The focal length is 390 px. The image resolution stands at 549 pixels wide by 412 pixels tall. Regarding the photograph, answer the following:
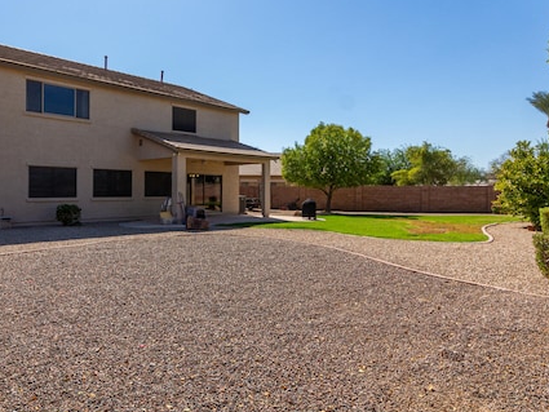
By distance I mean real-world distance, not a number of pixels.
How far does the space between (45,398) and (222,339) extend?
188 centimetres

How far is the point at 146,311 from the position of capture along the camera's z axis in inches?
200

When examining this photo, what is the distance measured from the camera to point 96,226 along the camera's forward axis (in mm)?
14868

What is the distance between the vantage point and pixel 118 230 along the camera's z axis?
13.8 m

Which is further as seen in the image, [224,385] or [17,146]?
[17,146]

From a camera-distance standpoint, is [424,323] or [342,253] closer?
[424,323]

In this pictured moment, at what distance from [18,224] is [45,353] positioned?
12946mm

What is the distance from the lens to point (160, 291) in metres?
6.09

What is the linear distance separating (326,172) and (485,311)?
21060 mm

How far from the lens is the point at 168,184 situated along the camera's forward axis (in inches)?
768

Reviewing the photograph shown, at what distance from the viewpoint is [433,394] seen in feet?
11.8

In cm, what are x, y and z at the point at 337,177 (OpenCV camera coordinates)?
(404, -193, 2665)

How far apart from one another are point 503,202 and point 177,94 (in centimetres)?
1591

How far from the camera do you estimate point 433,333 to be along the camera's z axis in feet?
16.4

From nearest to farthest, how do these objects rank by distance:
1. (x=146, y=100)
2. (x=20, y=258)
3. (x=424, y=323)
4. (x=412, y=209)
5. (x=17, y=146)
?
(x=424, y=323), (x=20, y=258), (x=17, y=146), (x=146, y=100), (x=412, y=209)

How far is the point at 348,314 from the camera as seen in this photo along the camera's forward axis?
5.50 metres

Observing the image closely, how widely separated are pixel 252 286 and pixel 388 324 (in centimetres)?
230

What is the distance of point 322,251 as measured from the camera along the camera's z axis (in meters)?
10.1

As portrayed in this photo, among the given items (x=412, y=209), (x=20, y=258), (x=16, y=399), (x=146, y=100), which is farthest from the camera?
(x=412, y=209)

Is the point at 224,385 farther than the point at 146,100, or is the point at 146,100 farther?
the point at 146,100

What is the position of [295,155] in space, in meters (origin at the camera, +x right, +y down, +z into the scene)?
(1.32, -3.52, 27.43)

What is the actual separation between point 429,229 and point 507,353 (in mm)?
13130

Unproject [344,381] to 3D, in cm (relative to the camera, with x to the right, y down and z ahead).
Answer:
(59, 153, 364)
